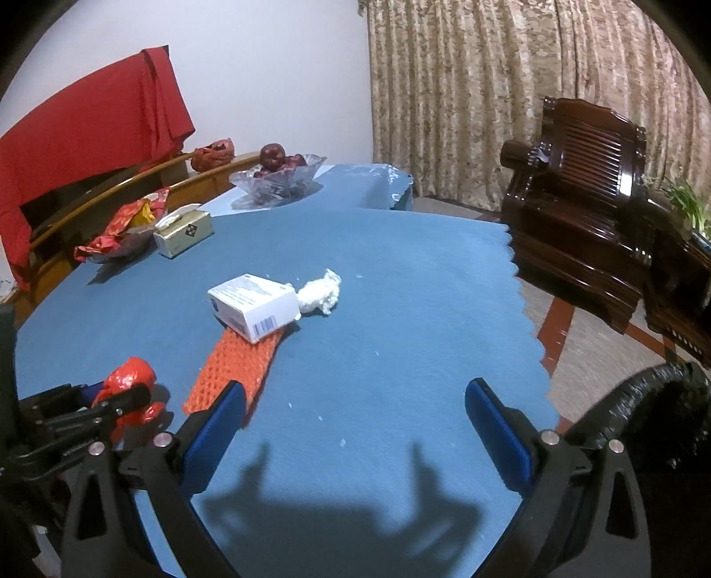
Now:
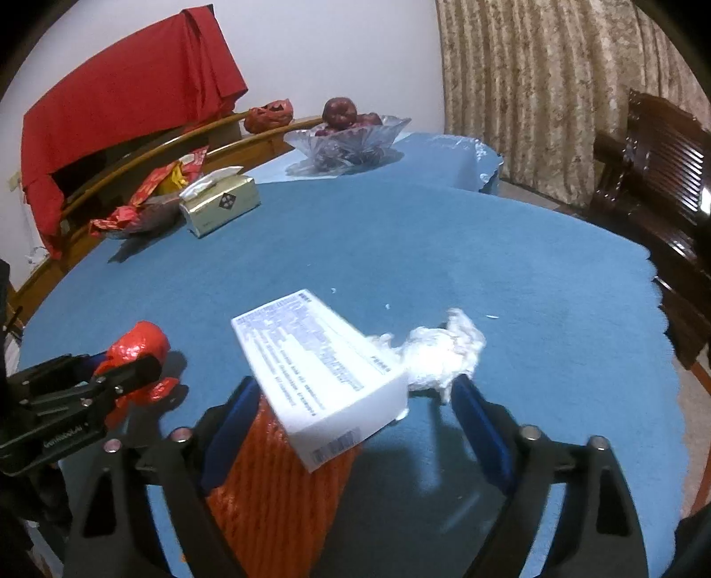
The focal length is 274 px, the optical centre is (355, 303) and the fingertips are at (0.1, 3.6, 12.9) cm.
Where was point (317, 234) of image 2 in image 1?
[257, 248]
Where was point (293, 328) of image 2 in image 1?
[245, 285]
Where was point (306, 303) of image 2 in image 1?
[249, 278]
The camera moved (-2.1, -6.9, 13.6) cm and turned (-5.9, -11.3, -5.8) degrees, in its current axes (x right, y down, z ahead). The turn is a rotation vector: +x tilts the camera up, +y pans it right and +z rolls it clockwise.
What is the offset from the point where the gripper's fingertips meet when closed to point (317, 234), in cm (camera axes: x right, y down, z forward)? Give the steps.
Same point in image 1: (257, 248)
Lens distortion: too large to triangulate
Estimated depth ≈ 29.8 cm
Right of the camera ≈ -4.2 cm
Down from the camera ≈ -7.7 cm
From the fingertips = (right, down, depth) - fingertips = (-4.2, -7.7, 29.8) - (0.1, 3.6, 12.9) = (-4.3, -11.3, 16.9) cm
Between the fingers? no
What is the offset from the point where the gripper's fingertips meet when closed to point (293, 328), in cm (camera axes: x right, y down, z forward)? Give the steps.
Same point in image 1: (245, 285)
Lens distortion: small
Corrected for the turn = (245, 285) rotated by (5.9, 11.3, 5.8) degrees = (306, 250)
Disparity in y = 250 - 328 = -78 px
Pixels from centre = 250 - 303 = -53 px
Depth = (focal length × move down - pixels from centre × move ahead) / disparity = (274 × (-6.9) - (-53) × 13.6) / (-78) = (-1890.6 - (-720.8)) / (-78) = -1169.8 / (-78) = 15.0 cm
Right of the camera = (x - centre x) × depth / focal length = (293 - 355) × 15.0 / 274 = -3.4 cm
Down from the camera = (y - centre y) × depth / focal length = (328 - 303) × 15.0 / 274 = 1.4 cm
From the fingertips = (right, down, depth) - fingertips = (-3.4, 1.4, 15.0) - (0.1, 3.6, 12.9) = (-3.5, -2.2, 2.1) cm
Between the fingers? no
